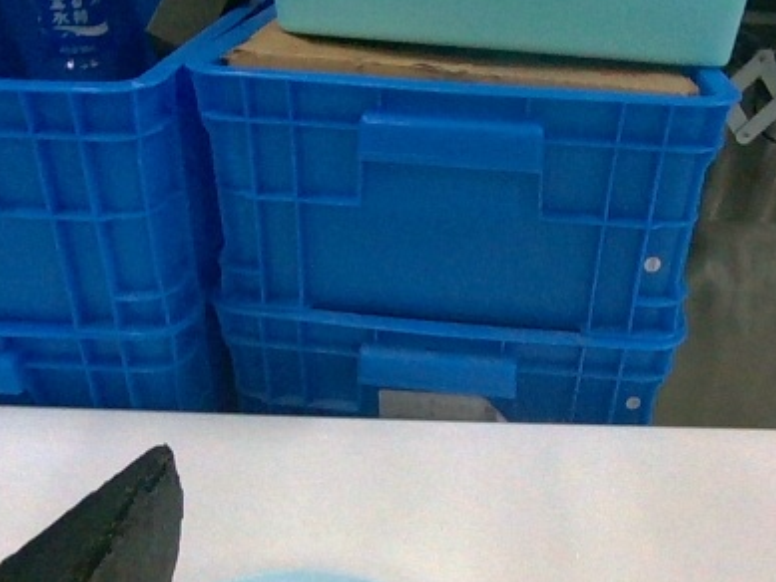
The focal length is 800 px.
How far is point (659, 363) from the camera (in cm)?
53.2
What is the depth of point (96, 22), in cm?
73.0
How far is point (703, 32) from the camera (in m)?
0.493
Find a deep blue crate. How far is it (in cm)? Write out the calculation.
Location: (471, 202)
Opposite edges: (219, 191), (700, 202)
Size in pixels = sqrt((700 - 219)^2 + (202 - 191)^2) = 481 px
Actual size ≈ 29.1 cm
Distance = focal length * actual size / size in pixels = 800 * 29.1 / 481 = 48.4 cm
